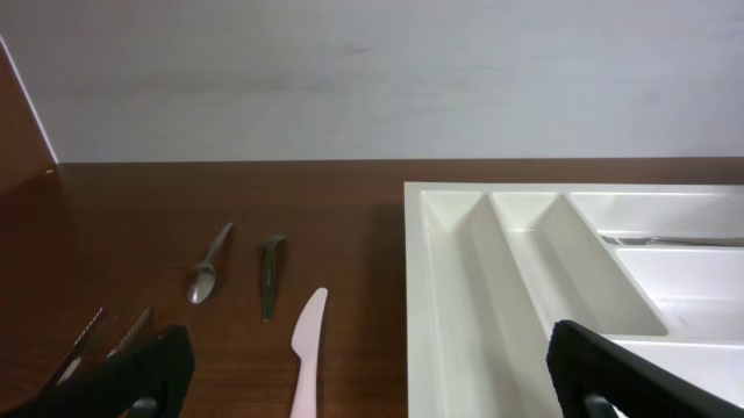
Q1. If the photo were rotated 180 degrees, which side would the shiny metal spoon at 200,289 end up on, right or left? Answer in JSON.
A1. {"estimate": "right"}

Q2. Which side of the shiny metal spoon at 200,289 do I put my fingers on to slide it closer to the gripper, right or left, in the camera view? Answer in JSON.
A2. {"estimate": "left"}

